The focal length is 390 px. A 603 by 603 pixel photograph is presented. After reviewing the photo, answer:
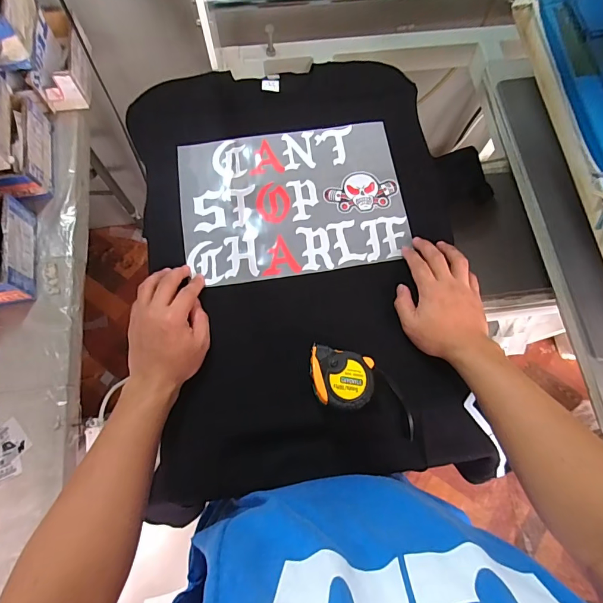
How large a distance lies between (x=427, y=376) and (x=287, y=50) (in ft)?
2.21

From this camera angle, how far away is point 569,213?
549 millimetres

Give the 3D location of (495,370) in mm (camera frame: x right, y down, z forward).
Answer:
(203, 73, 413)

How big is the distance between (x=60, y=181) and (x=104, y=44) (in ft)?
1.08

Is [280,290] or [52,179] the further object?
[52,179]

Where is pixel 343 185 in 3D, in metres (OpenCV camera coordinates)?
(0.059, -0.164, 0.559)

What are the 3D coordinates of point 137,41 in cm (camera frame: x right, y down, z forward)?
(-34.0, -53.8, 81.5)

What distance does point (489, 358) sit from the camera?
425mm

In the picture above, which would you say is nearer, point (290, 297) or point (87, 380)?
point (290, 297)

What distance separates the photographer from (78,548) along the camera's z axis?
0.32 m

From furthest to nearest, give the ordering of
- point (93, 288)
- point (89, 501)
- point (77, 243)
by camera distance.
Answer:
1. point (93, 288)
2. point (77, 243)
3. point (89, 501)

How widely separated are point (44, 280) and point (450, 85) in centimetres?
109.1

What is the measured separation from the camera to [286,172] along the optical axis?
1.860ft

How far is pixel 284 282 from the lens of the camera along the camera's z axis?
51.9cm

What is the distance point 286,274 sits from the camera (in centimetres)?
52.1

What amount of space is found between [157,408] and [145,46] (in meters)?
0.79

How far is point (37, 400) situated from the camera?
1.929 ft

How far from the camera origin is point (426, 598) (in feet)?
0.77

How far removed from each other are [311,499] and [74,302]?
50.0 centimetres

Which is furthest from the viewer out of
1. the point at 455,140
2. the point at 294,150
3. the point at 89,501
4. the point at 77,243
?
the point at 455,140

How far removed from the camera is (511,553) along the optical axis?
0.30 meters

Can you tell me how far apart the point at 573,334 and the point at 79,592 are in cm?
61.3

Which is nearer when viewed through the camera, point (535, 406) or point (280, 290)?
point (535, 406)
